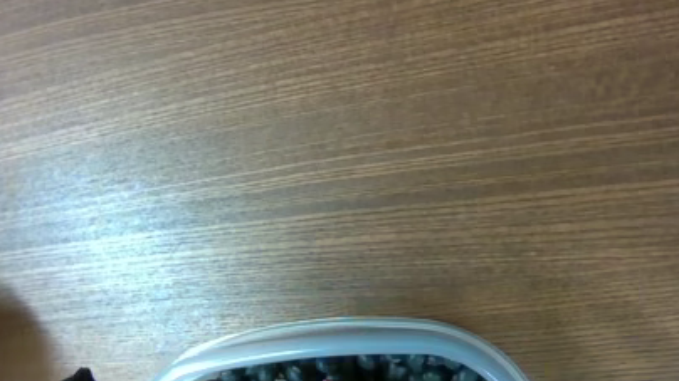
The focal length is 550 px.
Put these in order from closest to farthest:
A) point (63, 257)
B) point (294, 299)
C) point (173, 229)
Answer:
point (294, 299) → point (173, 229) → point (63, 257)

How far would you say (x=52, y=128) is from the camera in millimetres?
327

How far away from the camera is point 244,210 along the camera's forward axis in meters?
0.288

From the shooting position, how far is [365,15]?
10.81 inches

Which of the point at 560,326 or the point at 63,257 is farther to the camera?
the point at 63,257

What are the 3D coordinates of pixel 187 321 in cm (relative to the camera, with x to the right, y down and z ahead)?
(-8.1, 7.1, 29.4)

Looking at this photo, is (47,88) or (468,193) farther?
(47,88)

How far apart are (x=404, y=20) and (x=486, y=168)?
8.3 centimetres

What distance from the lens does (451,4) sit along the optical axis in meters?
0.262

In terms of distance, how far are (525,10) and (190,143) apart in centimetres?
18.3

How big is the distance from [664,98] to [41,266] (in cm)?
34.0

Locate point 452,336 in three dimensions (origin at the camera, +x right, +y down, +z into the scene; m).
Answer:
(0.039, 0.050, 0.184)

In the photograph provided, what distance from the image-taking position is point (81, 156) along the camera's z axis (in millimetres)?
320

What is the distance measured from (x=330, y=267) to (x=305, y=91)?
0.091 meters

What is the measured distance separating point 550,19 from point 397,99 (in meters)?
0.079

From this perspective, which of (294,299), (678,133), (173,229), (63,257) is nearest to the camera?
(678,133)

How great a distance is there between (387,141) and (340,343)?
0.109m

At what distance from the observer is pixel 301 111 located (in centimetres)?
28.2

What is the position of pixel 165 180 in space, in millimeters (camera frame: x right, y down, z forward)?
(-95, -5, 303)

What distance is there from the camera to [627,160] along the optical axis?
0.769 ft

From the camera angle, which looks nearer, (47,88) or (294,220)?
(294,220)

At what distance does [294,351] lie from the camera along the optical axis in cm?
20.3

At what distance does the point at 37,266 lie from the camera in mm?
325
